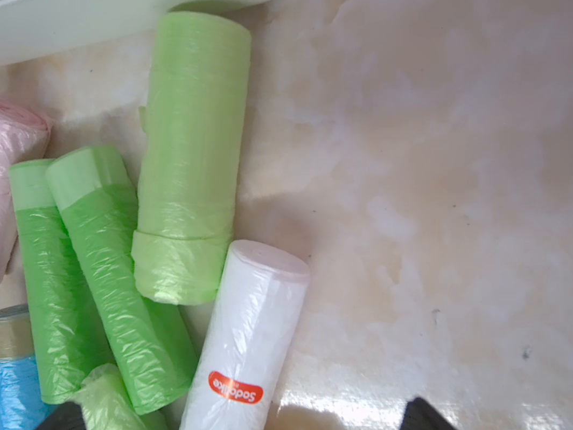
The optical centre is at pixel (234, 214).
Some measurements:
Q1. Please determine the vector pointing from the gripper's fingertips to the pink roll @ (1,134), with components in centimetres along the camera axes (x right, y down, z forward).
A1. (-15.3, -10.0, 14.1)

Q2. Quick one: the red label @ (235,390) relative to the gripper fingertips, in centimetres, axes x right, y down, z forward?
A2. (-0.1, 3.1, 8.5)

